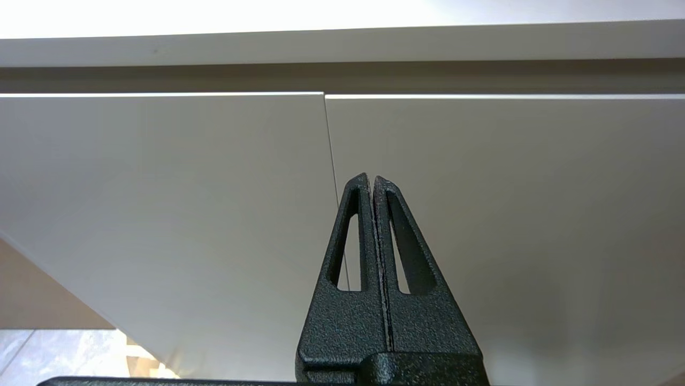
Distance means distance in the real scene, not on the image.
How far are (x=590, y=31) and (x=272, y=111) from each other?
9.12 inches

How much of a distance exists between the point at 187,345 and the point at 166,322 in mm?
100

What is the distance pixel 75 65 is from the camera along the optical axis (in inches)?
11.23

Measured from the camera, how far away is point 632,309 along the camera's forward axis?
1.411 ft

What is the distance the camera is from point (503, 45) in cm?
24.0

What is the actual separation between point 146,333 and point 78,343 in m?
0.547

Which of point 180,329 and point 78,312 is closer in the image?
point 180,329

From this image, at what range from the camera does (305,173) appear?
327 mm

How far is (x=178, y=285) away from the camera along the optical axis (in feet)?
1.697

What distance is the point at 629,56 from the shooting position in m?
0.235

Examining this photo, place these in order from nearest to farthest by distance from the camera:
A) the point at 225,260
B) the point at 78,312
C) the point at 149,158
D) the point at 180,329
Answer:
the point at 149,158, the point at 225,260, the point at 180,329, the point at 78,312

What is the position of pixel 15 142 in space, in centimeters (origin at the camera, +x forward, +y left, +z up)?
(34.2, 32.5, 5.5)

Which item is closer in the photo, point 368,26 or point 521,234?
point 368,26

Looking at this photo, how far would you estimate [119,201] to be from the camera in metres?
0.391

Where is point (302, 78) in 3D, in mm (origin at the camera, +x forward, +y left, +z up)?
(271, 32, 94)

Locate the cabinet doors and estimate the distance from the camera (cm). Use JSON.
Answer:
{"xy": [161, 214], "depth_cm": 39.9}

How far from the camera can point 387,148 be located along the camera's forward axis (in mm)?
295

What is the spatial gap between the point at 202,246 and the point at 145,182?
0.112 m
